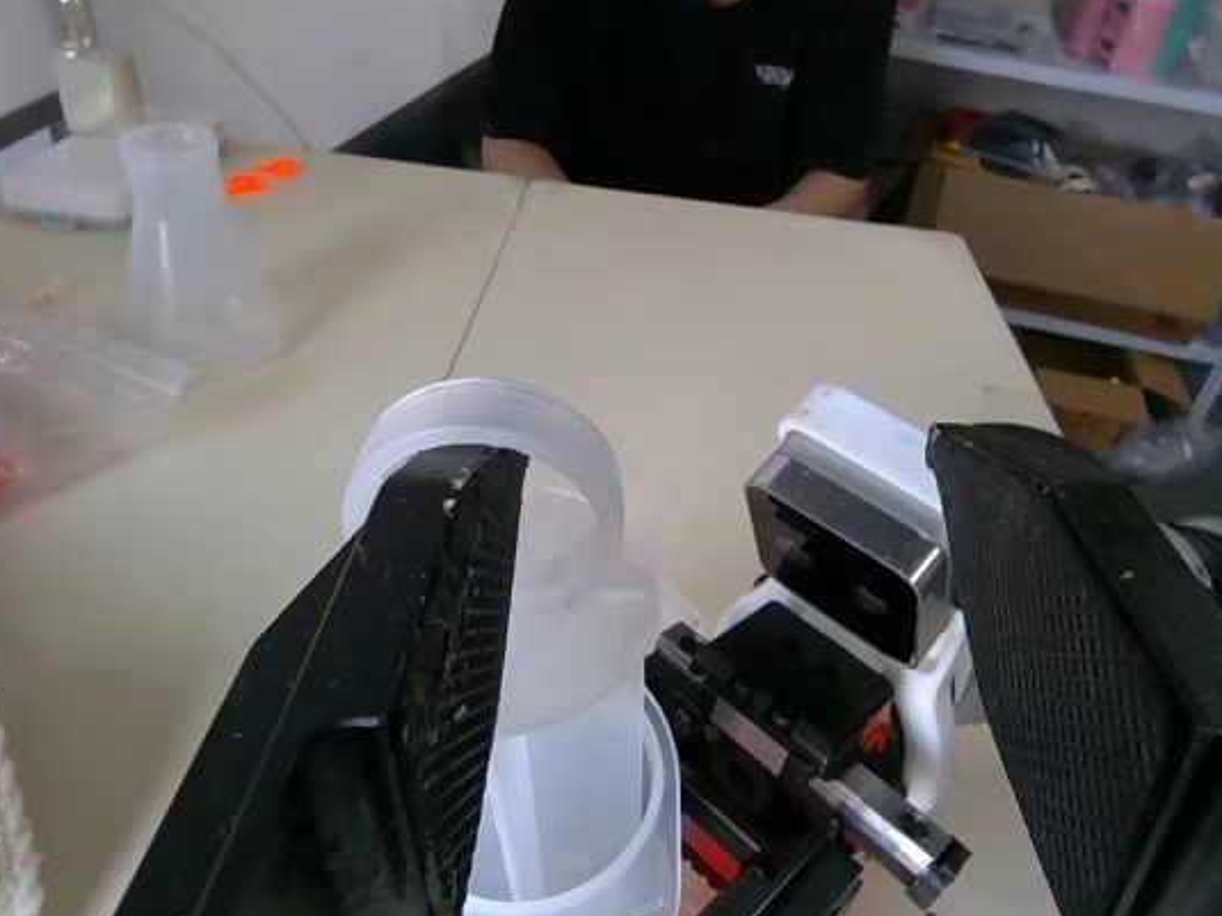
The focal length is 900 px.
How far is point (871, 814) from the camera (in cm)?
18.4
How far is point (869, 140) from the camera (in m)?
1.11
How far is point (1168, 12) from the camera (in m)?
1.52
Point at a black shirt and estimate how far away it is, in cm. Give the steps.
Location: (738, 101)
Edges: (506, 9), (888, 52)
Span in pixels = sqrt((888 - 506)^2 + (52 - 9)^2) = 384 px
Actual span ≈ 44.8 cm
Depth = focal length * actual span / span in pixels = 900 * 44.8 / 384 = 105.0 cm
